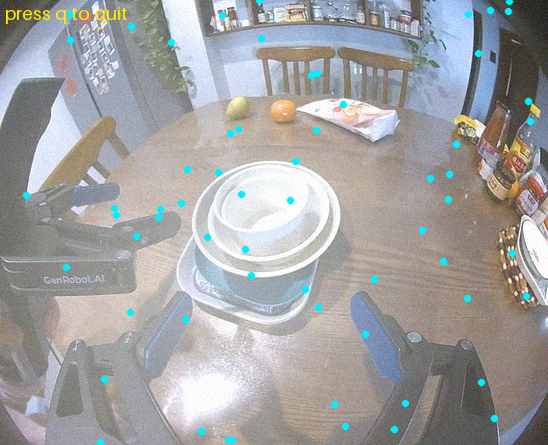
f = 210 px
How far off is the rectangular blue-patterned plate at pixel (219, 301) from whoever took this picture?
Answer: ~20.7 centimeters
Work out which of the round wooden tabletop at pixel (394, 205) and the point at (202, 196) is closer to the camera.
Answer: the point at (202, 196)
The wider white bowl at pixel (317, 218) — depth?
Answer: ~18.9 centimeters
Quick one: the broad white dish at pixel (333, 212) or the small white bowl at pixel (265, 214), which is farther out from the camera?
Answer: the small white bowl
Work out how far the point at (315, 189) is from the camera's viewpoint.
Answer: ~19.8 centimeters
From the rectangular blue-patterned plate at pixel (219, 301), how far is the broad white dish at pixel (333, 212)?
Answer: ~14.4 centimeters
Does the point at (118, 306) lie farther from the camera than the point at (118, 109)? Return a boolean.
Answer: false
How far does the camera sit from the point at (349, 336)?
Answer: ~18.1 centimeters
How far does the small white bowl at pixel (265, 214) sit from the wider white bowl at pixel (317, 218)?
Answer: ~6.3 centimeters
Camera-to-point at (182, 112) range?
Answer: ~124.1 centimeters
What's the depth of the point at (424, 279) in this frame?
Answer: ~19.9 centimeters
